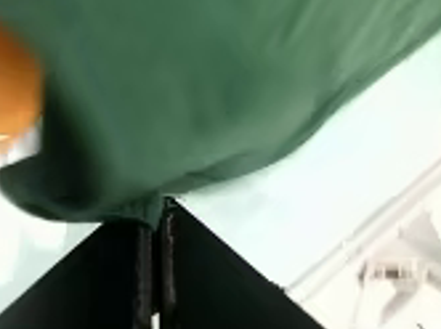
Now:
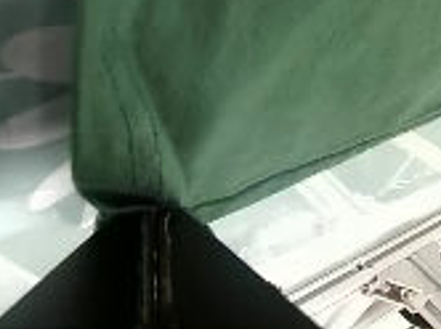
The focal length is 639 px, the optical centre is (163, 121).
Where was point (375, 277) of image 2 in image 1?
[366, 260]
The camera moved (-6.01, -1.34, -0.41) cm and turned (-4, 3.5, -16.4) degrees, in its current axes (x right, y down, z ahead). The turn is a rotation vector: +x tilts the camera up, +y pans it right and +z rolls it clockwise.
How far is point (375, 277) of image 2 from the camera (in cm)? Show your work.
In image 1: (366, 260)
Lens distortion: small
Without the rotation = (366, 260) rotated by (4, -3.5, 16.4) degrees = (282, 257)
Disparity in x = 282 - 375 = -93 px
Pixels from centre = 282 - 163 = 119 px
Depth = (focal length * move right - pixels from centre * move ahead) / disparity = (639 * (-6.01) - 119 * (-0.41)) / (-93) = (-3840.39 - (-48.79)) / (-93) = -3791.6 / (-93) = 40.8 cm
